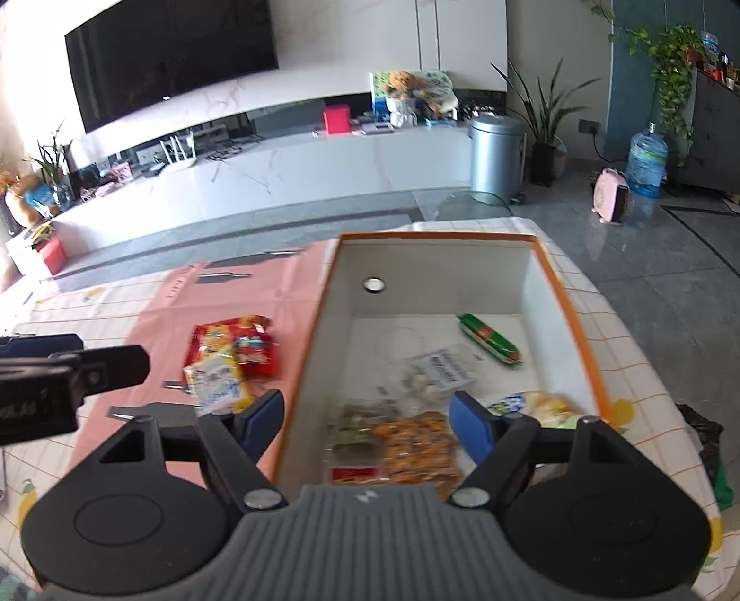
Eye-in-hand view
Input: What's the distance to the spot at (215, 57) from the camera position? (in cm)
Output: 128.4cm.
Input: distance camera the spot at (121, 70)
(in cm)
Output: 119.5cm.
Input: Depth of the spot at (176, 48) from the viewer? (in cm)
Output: 120.8cm.
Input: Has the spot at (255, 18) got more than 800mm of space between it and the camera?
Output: Yes.
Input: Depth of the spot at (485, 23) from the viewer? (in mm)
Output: 1353mm.
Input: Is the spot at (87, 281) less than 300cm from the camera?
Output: Yes.
